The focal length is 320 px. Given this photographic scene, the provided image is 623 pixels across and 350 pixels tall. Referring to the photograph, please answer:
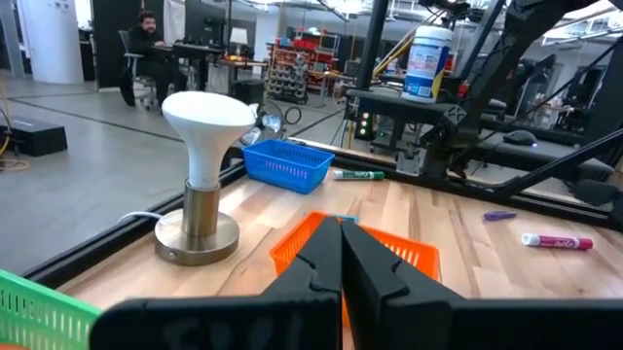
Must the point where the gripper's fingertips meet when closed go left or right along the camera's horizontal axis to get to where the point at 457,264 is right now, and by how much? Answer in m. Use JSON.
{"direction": "right", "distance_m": 0.181}

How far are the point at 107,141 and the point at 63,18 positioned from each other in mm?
2693

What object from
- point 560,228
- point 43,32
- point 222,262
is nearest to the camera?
point 222,262

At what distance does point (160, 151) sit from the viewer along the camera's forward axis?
288.1 centimetres

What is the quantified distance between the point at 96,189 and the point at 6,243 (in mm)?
647

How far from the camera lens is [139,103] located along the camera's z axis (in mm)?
4398

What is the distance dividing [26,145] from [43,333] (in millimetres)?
2959

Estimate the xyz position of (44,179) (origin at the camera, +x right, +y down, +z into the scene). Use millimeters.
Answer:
(-1809, 10, 2087)

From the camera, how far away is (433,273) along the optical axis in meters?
0.296

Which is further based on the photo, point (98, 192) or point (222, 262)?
point (98, 192)

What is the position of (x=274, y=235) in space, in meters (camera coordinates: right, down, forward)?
(-0.053, 0.077, 0.422)

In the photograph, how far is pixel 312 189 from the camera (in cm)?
57.4

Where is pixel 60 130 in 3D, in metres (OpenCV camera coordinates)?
(-2.062, -0.384, 2.535)

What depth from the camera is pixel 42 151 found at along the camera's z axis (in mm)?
2414

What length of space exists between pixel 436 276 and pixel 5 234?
205.5 centimetres

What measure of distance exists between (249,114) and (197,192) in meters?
0.103

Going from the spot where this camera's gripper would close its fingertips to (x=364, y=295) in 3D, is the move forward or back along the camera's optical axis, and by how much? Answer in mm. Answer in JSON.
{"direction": "back", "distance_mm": 36}

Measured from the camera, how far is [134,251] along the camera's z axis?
34.9cm

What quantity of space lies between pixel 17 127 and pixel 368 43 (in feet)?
9.074

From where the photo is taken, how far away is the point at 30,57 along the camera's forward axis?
14.107ft

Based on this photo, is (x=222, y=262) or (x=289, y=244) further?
(x=222, y=262)

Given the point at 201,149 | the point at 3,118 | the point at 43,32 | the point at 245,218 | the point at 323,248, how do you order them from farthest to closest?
the point at 43,32
the point at 3,118
the point at 245,218
the point at 201,149
the point at 323,248

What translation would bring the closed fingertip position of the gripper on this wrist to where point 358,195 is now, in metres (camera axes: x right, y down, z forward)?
(0.073, 0.015, 0.485)

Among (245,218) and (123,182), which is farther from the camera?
(123,182)

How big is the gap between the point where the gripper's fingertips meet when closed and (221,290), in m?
0.247

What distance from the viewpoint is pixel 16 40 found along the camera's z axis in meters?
4.258

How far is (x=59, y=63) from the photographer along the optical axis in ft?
14.365
